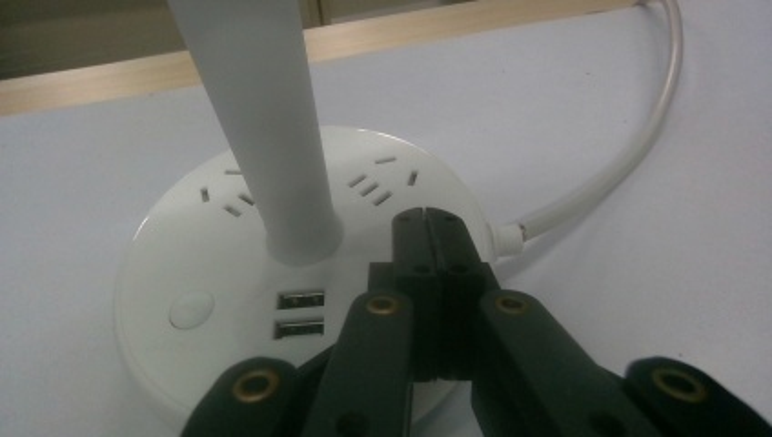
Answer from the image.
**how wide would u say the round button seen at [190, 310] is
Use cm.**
1

